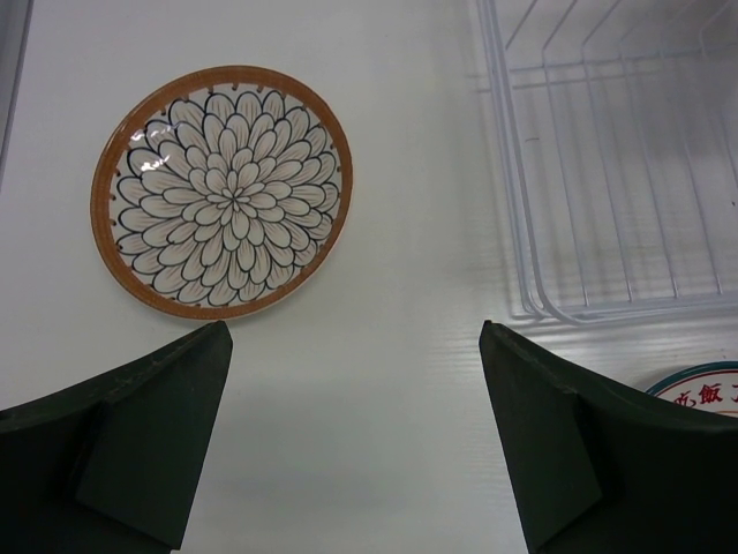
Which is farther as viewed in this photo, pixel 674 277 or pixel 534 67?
pixel 534 67

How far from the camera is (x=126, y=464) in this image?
8.7 centimetres

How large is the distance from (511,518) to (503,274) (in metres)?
0.170

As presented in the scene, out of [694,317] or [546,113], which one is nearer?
[694,317]

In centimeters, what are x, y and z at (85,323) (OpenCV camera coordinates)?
(-23.0, 3.7, 35.8)

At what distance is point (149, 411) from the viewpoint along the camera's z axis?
96mm

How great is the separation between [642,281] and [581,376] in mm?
286

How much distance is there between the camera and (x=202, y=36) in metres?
0.412

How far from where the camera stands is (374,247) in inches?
13.95

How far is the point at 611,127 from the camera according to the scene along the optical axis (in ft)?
1.189

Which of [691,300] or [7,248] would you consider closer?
[691,300]

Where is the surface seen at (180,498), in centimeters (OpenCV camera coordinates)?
(-4.8, 5.5, 11.1)

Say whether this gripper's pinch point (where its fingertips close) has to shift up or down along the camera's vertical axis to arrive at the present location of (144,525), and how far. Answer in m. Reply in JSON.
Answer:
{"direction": "down", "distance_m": 0.033}

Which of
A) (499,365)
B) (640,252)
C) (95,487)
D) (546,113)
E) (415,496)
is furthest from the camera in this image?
(546,113)

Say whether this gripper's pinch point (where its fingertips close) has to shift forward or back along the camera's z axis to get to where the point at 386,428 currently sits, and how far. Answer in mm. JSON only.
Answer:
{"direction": "forward", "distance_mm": 174}

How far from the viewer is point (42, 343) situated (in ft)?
1.169

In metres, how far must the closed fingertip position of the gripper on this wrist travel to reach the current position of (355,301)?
0.197

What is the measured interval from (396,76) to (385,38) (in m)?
0.040

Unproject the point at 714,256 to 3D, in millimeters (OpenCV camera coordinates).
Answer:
(254, -15, 333)

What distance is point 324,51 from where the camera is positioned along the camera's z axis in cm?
39.8

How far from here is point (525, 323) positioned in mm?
333

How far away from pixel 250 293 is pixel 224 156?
0.402 ft

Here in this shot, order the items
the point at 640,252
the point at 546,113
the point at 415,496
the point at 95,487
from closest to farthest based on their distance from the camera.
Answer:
the point at 95,487 < the point at 415,496 < the point at 640,252 < the point at 546,113

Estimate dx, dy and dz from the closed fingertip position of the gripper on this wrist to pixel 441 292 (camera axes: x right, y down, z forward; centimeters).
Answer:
(5.8, -0.7, 19.3)

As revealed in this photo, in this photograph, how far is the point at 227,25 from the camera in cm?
41.3

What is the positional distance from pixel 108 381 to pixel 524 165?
0.336m

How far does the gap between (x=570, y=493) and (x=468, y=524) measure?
25.7 cm
